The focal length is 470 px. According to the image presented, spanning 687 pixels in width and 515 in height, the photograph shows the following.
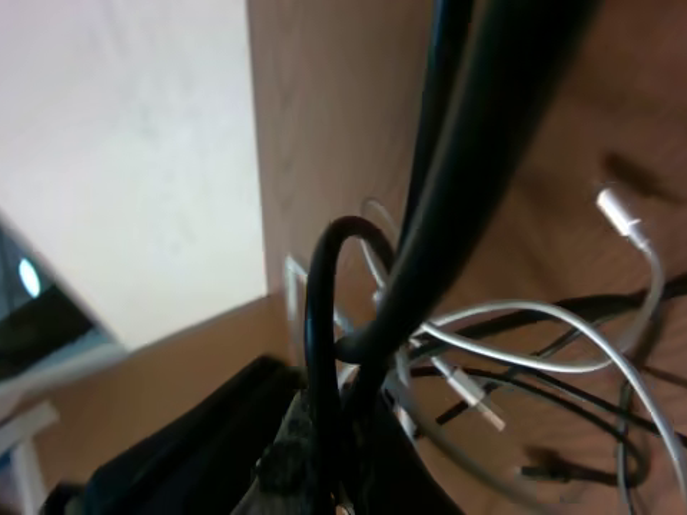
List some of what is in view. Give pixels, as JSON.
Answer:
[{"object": "white cable", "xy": [546, 356]}, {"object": "black cable", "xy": [329, 286]}]

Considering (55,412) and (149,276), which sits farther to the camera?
(55,412)

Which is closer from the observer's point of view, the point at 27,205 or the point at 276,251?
the point at 27,205

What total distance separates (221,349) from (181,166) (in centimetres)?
55.3

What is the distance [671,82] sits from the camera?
15.6 centimetres

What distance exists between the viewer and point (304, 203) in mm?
584

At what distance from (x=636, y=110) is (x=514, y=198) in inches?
3.09

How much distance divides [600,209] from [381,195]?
19.8 cm

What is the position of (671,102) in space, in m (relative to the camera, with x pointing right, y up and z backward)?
(0.110, 0.052, -0.158)

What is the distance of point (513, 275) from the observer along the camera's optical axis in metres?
0.268

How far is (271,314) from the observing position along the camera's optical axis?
1.145 metres

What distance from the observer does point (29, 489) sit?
90.3 centimetres

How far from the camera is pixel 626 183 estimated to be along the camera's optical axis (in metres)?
0.184

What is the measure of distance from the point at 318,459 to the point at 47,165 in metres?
0.624

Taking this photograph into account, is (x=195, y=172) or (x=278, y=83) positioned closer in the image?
(x=278, y=83)

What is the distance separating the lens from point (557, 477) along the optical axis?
0.301 meters

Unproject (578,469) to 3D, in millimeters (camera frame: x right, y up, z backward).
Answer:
(140, -127, -280)

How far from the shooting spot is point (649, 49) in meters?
0.158
